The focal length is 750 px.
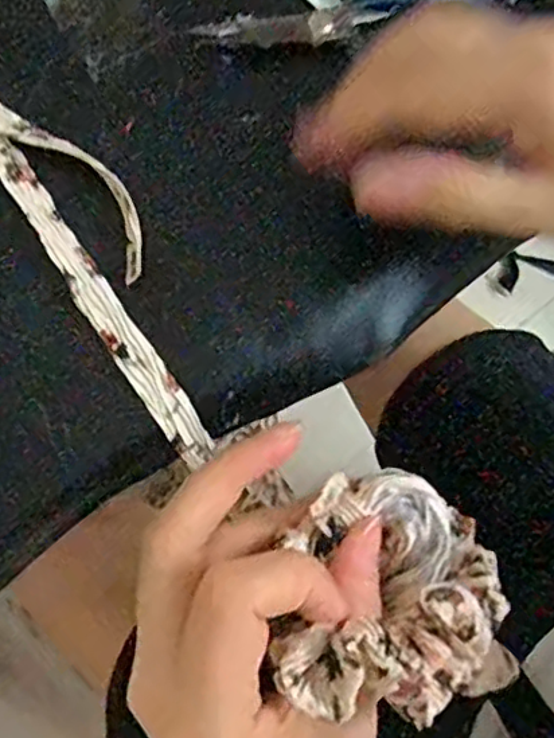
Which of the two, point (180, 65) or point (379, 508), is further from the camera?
point (180, 65)

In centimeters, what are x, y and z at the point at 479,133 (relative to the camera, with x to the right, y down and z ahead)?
(6.5, -7.6, 23.8)

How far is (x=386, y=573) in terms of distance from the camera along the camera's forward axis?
0.26 m

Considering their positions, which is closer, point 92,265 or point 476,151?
point 476,151

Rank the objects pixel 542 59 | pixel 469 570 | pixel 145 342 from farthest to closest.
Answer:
1. pixel 145 342
2. pixel 469 570
3. pixel 542 59

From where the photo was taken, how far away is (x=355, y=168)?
253 mm

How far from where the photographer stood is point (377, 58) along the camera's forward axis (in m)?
0.27

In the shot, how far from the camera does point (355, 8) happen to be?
346 millimetres

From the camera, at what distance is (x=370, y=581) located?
0.24m

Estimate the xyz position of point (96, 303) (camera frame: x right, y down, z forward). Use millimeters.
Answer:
(-76, -28, 311)

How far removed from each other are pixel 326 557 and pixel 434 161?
0.438ft

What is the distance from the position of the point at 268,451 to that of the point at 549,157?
129 mm

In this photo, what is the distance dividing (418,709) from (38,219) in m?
0.23

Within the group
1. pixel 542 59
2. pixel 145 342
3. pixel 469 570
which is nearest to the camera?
pixel 542 59

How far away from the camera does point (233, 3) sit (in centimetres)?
34.3

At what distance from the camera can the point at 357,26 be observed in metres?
0.34

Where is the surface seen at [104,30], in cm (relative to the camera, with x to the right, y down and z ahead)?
(-8.2, -16.0, 33.9)

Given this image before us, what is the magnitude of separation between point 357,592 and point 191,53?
246 mm

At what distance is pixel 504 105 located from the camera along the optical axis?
0.23 meters

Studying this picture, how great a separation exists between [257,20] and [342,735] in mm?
293

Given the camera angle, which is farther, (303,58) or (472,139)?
(303,58)

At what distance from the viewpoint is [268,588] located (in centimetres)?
21.3

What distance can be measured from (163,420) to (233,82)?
0.16 meters
